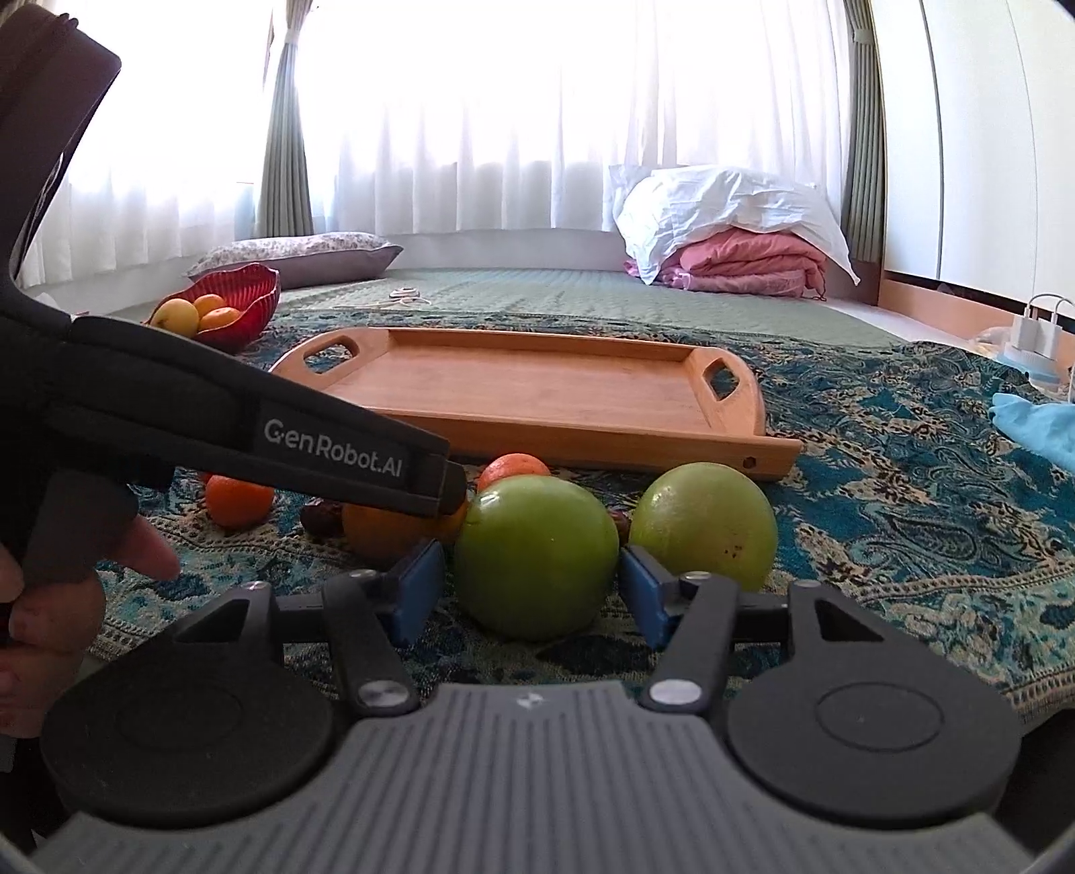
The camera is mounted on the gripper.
Is the pillow @ [345, 256] positioned nearer to the camera than the green apple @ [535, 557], or farther away from it? Pick closer or farther.
1: closer
2: farther
Answer: 2: farther
which direction in depth does the pillow @ [345, 256] travel to get to the wooden tray @ [572, 402]: farther from the camera or closer to it?
1: farther
2: closer
Answer: 2: closer
width of the green apple more than 3 centimetres?
1: No
2: Yes
Answer: 2: Yes
For a robot that picked up the pillow @ [345, 256], which way would it carry it to reach the green apple, left or right in the frame?
1: right
2: left
Answer: 1: right
